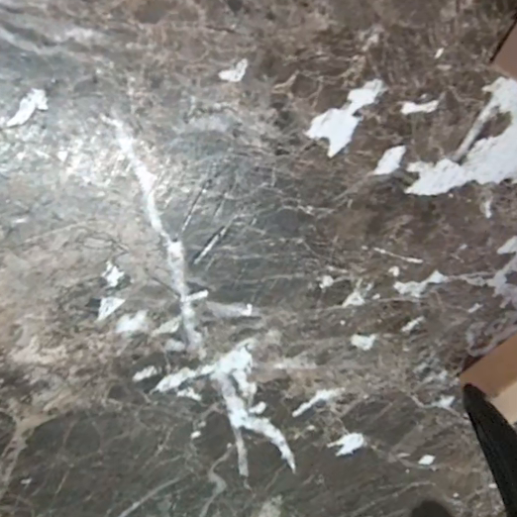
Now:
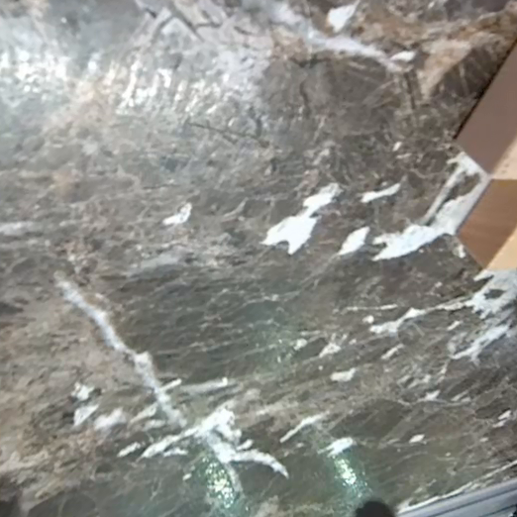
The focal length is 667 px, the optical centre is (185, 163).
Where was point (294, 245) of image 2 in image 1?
[334, 146]
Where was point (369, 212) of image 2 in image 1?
[407, 128]
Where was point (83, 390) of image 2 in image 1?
[113, 273]
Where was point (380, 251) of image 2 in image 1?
[413, 182]
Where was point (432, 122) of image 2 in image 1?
[472, 34]
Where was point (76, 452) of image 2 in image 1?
[94, 359]
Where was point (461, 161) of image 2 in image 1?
[495, 91]
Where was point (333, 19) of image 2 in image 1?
out of view
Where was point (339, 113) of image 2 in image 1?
out of view
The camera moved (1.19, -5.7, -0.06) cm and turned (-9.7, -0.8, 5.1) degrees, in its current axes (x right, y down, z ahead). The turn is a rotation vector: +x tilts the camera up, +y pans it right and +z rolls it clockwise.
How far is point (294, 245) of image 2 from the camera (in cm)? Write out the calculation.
Same point in image 1: (334, 146)
Lens distortion: small, but non-square pixels can throw off triangulation
Depth by eye ≈ 17.2 cm
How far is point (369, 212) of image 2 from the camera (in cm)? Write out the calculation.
Same point in image 1: (407, 128)
Lens distortion: small
Without the rotation = (407, 128) rotated by (9.7, 0.8, -5.1) degrees = (414, -9)
Parallax in y = -9 - 212 = -221 px
Pixels from centre = -9 - 163 = -172 px
Depth = (focal length * move down - pixels from centre * move ahead) / parallax = (667 * (-5.7) - (-172) * (-0.06)) / (-221) = (-3801.9 - 10.32) / (-221) = -3812.22 / (-221) = 17.2 cm
